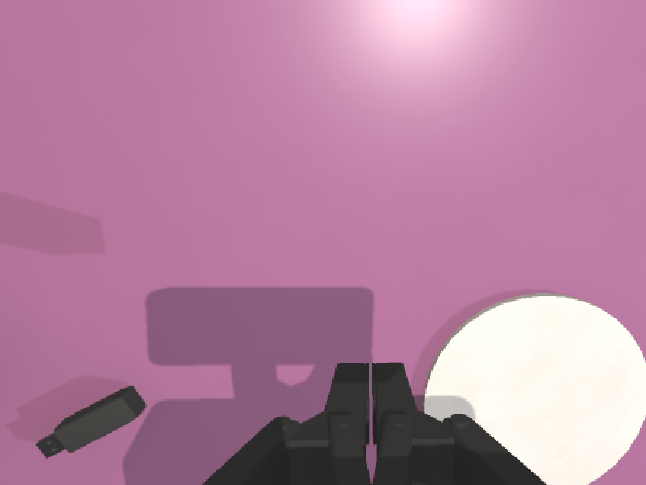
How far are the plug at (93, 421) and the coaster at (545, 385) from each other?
197 millimeters.
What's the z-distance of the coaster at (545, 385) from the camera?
233 millimeters.
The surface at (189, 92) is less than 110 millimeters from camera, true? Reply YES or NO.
NO.
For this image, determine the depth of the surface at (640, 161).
215 millimeters.
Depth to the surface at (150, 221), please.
233 millimeters.
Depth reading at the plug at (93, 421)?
240 millimeters.
